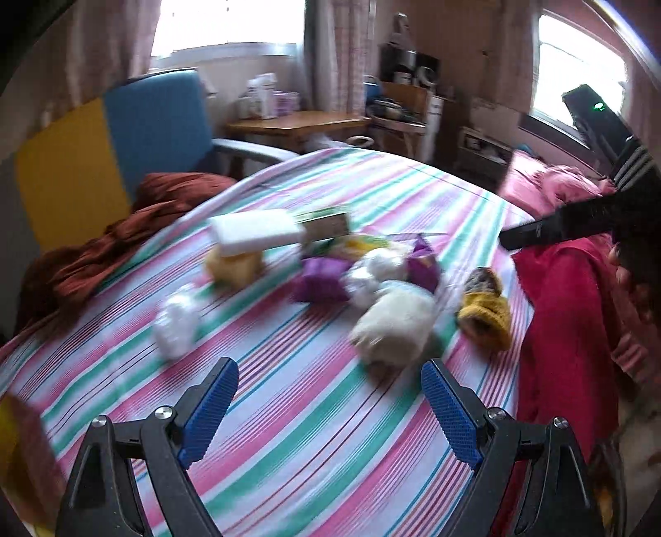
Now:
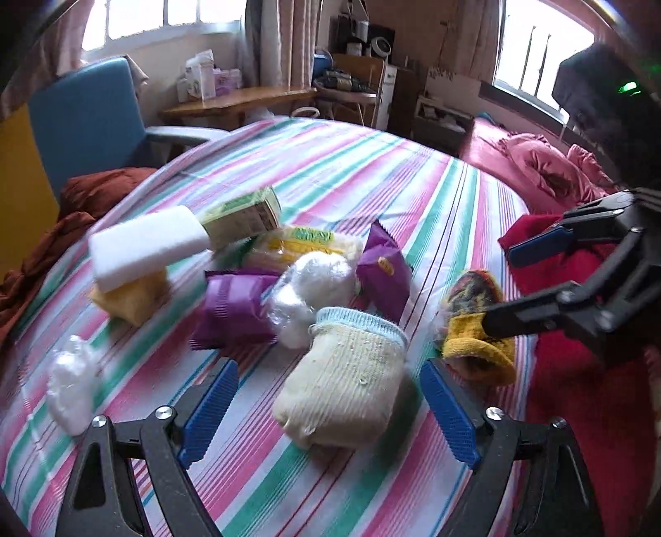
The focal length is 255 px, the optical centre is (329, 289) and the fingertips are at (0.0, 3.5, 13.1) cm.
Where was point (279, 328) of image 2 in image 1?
[353, 294]
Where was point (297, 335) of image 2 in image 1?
[365, 299]
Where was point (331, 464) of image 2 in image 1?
[382, 382]
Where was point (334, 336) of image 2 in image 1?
[392, 294]
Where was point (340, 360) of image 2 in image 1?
[395, 305]
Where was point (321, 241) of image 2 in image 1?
[383, 243]
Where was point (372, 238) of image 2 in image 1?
[417, 245]
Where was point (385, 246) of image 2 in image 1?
[425, 250]
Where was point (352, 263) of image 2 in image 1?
[404, 259]
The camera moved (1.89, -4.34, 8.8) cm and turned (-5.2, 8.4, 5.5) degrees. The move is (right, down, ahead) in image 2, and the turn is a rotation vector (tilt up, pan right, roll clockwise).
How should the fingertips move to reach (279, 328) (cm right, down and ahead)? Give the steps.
Same point in image 1: (353, 294)
Lens distortion: small
Without the rotation = (353, 294) rotated by (5.2, -8.4, -5.5) degrees = (315, 270)
Shift in y = 270 - 328 = -58 px
Pixels from centre = 270 - 289 = -19 px
Depth = (focal length * move down - pixels from centre * move ahead) / shift = (255 * (-4.34) - (-19) * 8.8) / (-58) = (-1106.7 - (-167.2)) / (-58) = -939.5 / (-58) = 16.2 cm
Right of the camera = (x - centre x) * depth / focal length = (279 - 329) * 16.2 / 255 = -3.2 cm
Down from the camera = (y - centre y) * depth / focal length = (328 - 289) * 16.2 / 255 = 2.5 cm
From the fingertips = (right, down, depth) - fingertips = (-3.2, 2.5, 16.2) - (0.0, 3.5, 13.1) = (-3.2, -1.0, 3.1) cm
Between the fingers? no
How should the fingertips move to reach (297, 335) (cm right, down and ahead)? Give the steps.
Same point in image 1: (365, 299)
Lens distortion: small
Without the rotation = (365, 299) rotated by (5.2, -8.4, -5.5) degrees = (327, 274)
Shift in y = 274 - 335 = -61 px
Pixels from centre = 274 - 289 = -15 px
Depth = (focal length * move down - pixels from centre * move ahead) / shift = (255 * (-4.34) - (-15) * 8.8) / (-61) = (-1106.7 - (-132)) / (-61) = -974.7 / (-61) = 16.0 cm
Right of the camera = (x - centre x) * depth / focal length = (297 - 329) * 16.0 / 255 = -2.0 cm
Down from the camera = (y - centre y) * depth / focal length = (335 - 289) * 16.0 / 255 = 2.9 cm
From the fingertips = (right, down, depth) - fingertips = (-2.0, 2.9, 16.0) - (0.0, 3.5, 13.1) = (-2.0, -0.6, 2.9) cm
Between the fingers? no
